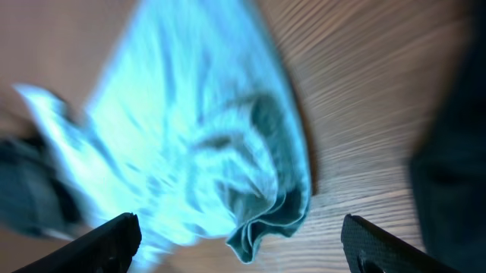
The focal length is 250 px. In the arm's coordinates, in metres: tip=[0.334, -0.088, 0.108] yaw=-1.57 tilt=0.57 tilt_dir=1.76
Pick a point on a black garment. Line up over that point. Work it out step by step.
Black garment: at (448, 166)
Spot straight below the gripper: (327, 115)
Gap right in the image ≈ 0.077 m
Gap up in the image ≈ -0.012 m
Image right, in the arm's axes = (cos(yaw), sin(yaw)) = (cos(-1.57), sin(-1.57)) = (0.001, -1.000)
Image up, in the arm's axes = (-sin(yaw), cos(yaw)) = (1.000, 0.001)
Move = gap right · image right + gap up · image up = 0.077 · (0.001, -1.000) + (-0.012) · (1.000, 0.001) = (-0.012, -0.077) m
Goal = tip + move = (0.334, -0.088) + (-0.012, -0.077) = (0.322, -0.165) m
Distance to move = √((-0.012)² + (-0.077)²) = 0.078 m
Lined up before the move (within 0.02 m)? 0.078 ≥ 0.02, so no
